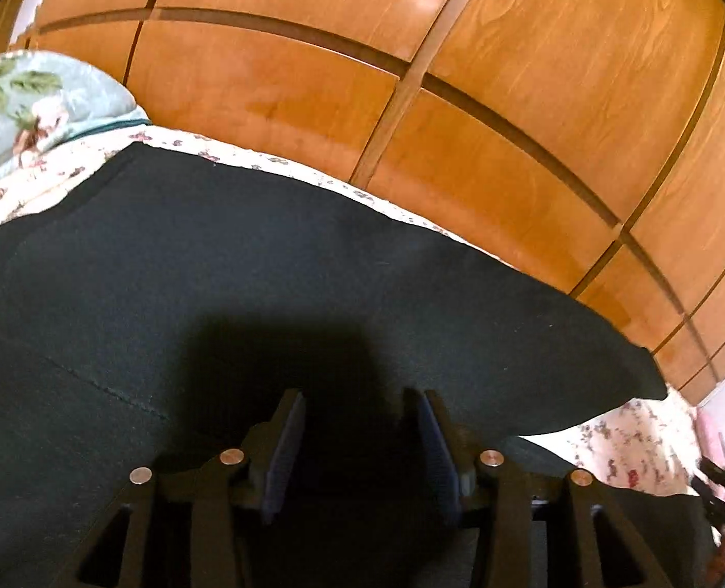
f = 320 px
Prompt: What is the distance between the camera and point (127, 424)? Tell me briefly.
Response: The depth is 8.5cm.

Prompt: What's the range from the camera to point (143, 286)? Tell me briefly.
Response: 12.7cm.

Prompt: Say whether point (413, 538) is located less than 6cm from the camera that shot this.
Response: no

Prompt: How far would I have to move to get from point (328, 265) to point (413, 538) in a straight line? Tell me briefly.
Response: About 14.7cm, straight-line.

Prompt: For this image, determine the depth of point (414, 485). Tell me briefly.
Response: Its depth is about 11.2cm.

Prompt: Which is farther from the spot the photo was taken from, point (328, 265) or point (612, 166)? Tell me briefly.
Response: Point (612, 166), I'd say.

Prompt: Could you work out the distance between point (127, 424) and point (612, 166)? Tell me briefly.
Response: 53.1cm or so.

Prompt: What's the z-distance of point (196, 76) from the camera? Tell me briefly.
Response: I'd estimate 28.1cm.

